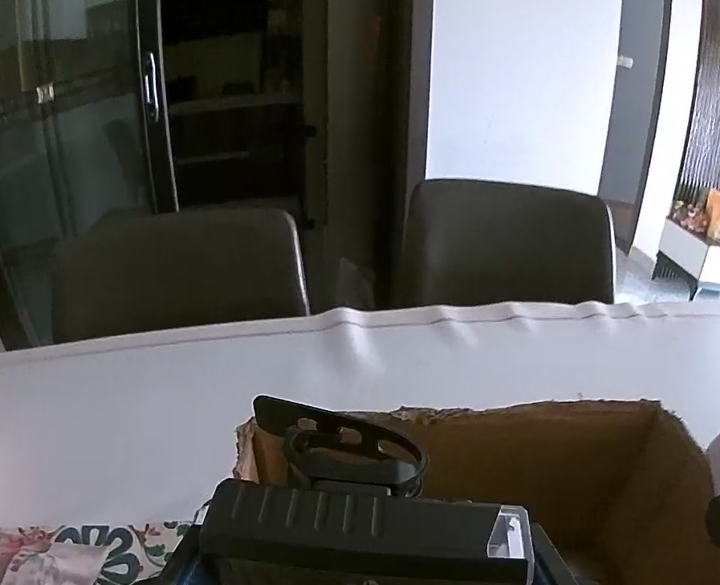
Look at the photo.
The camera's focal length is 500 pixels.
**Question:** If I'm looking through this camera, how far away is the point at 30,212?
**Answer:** 133 cm.

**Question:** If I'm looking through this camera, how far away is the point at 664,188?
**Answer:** 245 cm.

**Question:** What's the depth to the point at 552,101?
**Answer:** 133 cm.

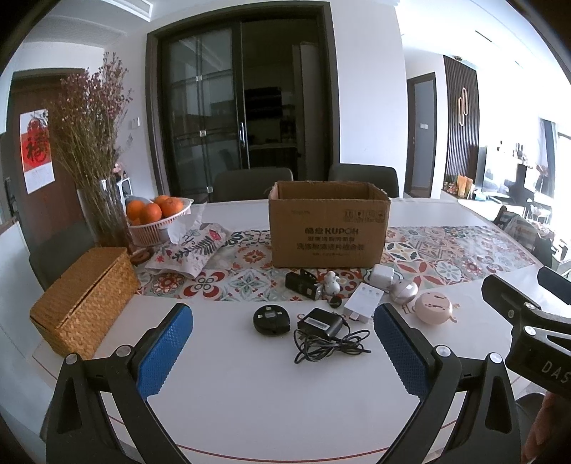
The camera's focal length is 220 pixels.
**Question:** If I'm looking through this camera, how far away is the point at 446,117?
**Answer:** 190 cm.

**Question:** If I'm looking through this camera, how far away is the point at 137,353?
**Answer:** 6 cm.

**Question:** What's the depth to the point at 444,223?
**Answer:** 62 cm.

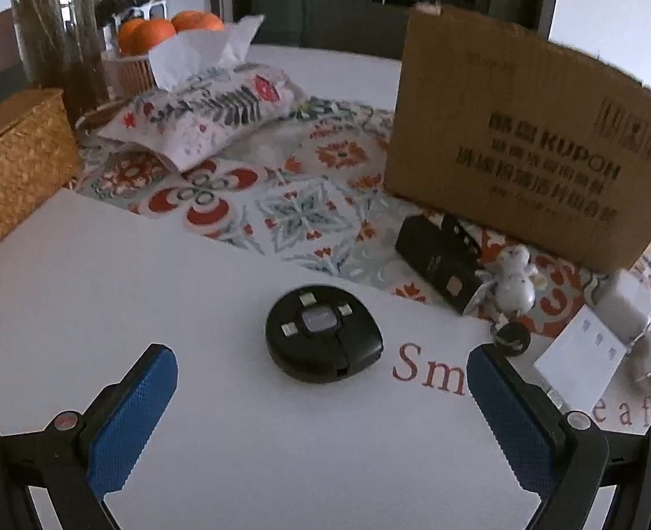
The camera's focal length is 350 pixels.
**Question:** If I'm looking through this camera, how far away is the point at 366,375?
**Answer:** 18 cm.

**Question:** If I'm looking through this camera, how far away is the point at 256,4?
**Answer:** 139 cm.

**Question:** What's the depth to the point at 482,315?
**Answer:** 21 cm.

